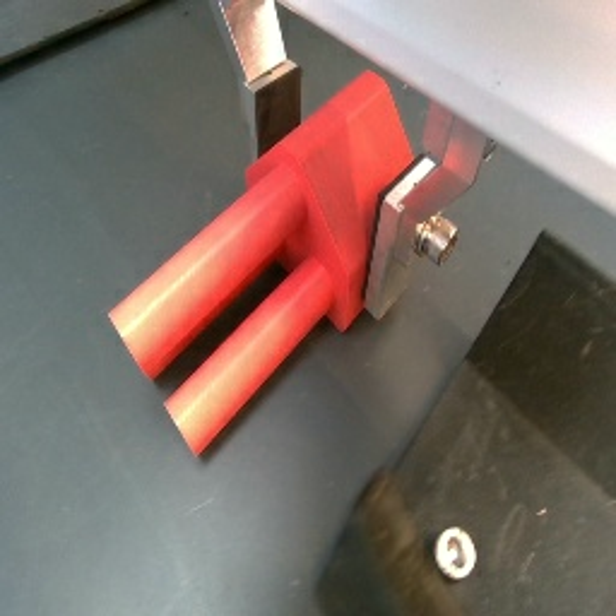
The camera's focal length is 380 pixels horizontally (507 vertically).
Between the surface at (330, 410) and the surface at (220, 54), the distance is 7 inches.
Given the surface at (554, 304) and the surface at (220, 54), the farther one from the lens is the surface at (220, 54).
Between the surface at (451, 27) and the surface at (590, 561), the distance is 4 inches.
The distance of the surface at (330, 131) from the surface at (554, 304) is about 3 inches.
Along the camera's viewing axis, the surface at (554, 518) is 4 inches out.
